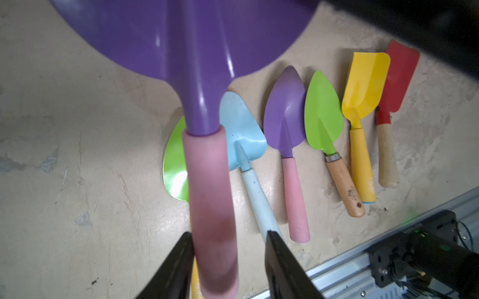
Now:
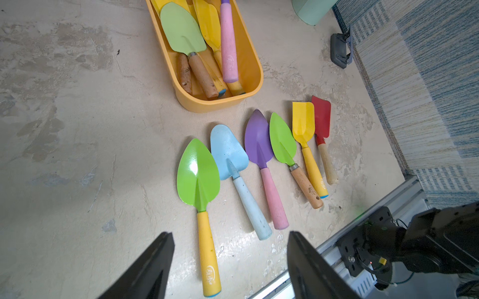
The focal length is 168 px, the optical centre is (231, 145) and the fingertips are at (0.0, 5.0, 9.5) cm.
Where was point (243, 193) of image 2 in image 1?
[253, 193]
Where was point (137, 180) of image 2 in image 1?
[112, 166]
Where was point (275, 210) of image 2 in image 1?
[294, 219]
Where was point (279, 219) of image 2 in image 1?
[298, 231]
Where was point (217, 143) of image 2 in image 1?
[222, 119]
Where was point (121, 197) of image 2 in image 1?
[94, 187]
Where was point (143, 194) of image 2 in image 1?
[122, 184]
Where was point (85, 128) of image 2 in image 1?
[32, 94]
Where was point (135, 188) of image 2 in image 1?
[111, 178]
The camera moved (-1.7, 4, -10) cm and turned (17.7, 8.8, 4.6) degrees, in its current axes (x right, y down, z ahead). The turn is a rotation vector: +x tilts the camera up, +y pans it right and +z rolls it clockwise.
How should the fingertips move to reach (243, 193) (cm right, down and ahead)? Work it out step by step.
In image 1: (253, 193)
Lens distortion: small
Without the rotation = (253, 193) rotated by (-17.7, -8.8, -4.6) degrees = (235, 255)
Parallax in y = 255 − 193 = 62 px
Pixels from centre = 255 − 145 = 110 px
Depth = (focal length × move down − pixels from centre × move ahead) ÷ parallax = (168 × 4 − 110 × (-10)) ÷ 62 = (672 − (-1100)) ÷ 62 = 1772 ÷ 62 = 28.6 cm
Right of the camera ≈ 2.0 cm
Down from the camera ≈ 7.7 cm
Offset = (right, down, depth) − fingertips = (2.0, 7.7, 28.6) − (0.0, 5.0, 9.5) = (2.0, 2.7, 19.1) cm
Between the fingers? no
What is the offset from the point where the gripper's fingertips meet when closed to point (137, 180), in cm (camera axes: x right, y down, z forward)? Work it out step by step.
In image 1: (112, 166)
Lens distortion: small
Without the rotation = (112, 166) rotated by (-17.7, -8.8, -4.6) degrees = (56, 244)
Parallax in x = 56 − 137 = -81 px
Pixels from centre = 56 − 231 = -175 px
Depth = (focal length × move right − pixels from centre × move ahead) ÷ parallax = (168 × (-1.7) − (-175) × (-10)) ÷ (-81) = (-285.6 − 1750) ÷ (-81) = -2035.6 ÷ (-81) = 25.1 cm
Right of the camera ≈ -14.0 cm
Down from the camera ≈ 4.9 cm
Offset = (right, down, depth) − fingertips = (-14.0, 4.9, 25.1) − (0.0, 5.0, 9.5) = (-14.0, -0.1, 15.6) cm
Between the fingers? no
